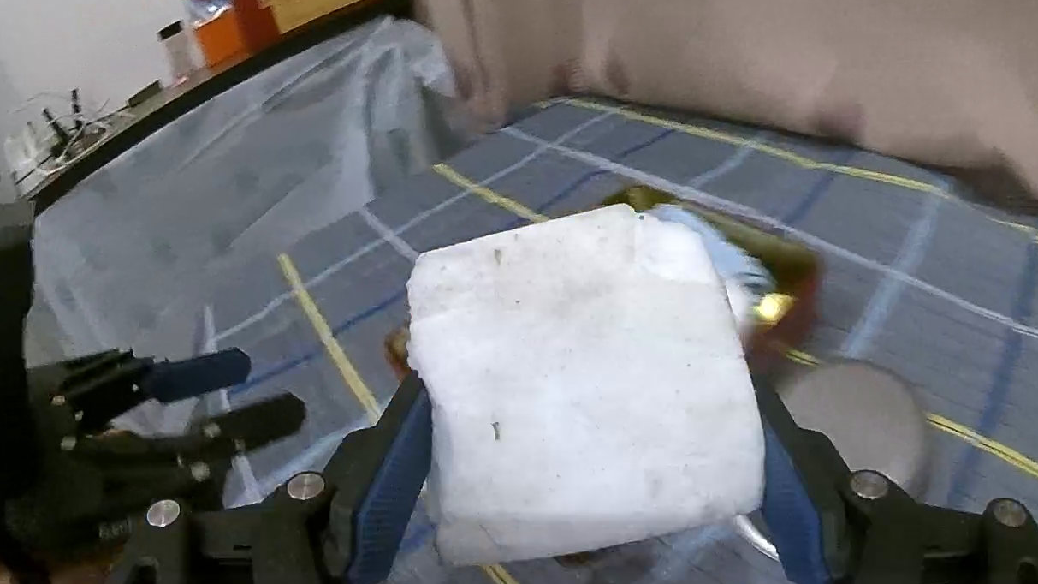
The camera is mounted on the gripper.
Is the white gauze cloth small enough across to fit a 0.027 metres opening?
no
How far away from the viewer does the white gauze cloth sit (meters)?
0.10 metres
